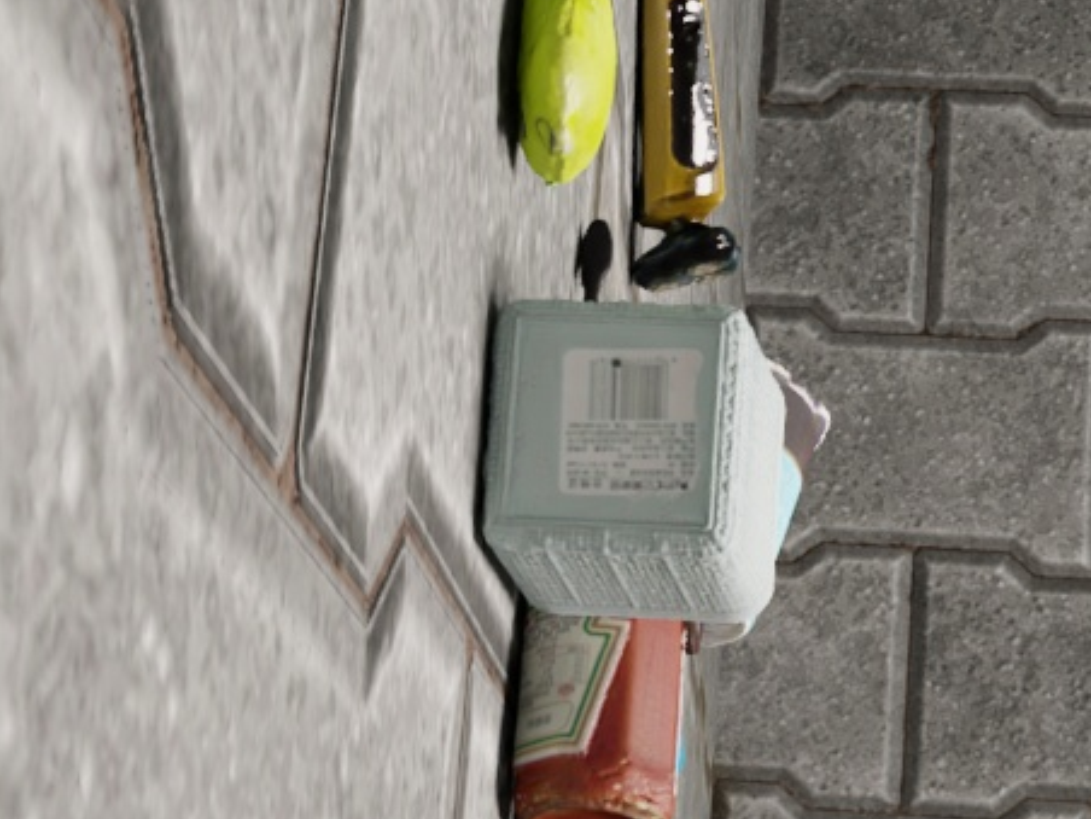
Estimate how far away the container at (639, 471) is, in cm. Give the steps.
Edge pixels: (709, 306), (711, 643)
Real size ≈ 10.9 cm
Apparent size = √((711 - 709)² + (643 - 306)²) = 337 px
Focal length ≈ 2210 px
Distance from the camera = focal length · real size / apparent size = 2210 · 10.9 / 337 = 71.5 cm
